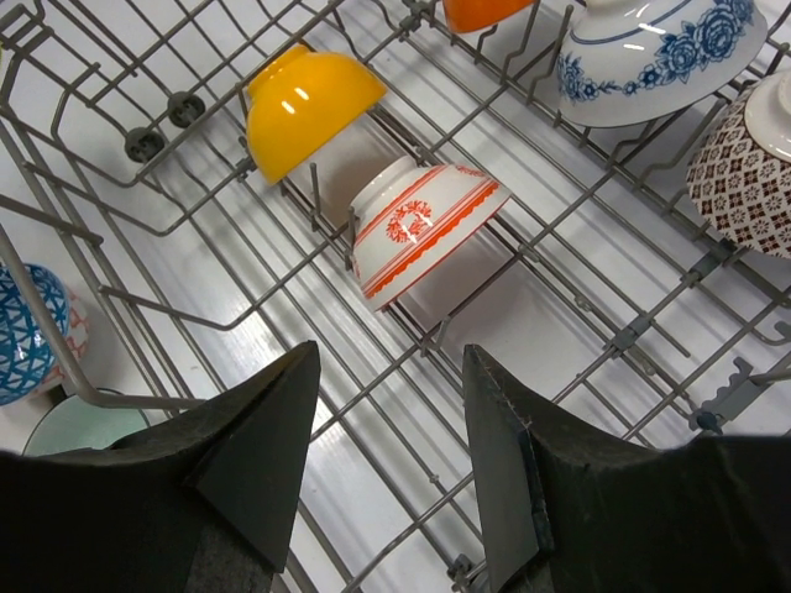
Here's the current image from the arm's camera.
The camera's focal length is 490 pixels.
The yellow bowl seen at (309,93): how wide (meters)? No need to be exact.
~0.09 m.
Could you estimate how far the dish rack is from the camera (meters)? No need to be exact.
~0.43 m.
What gripper opening do I need for the red-and-white bowl seen at (418,213) (meters)? No need to be exact.
~0.09 m.
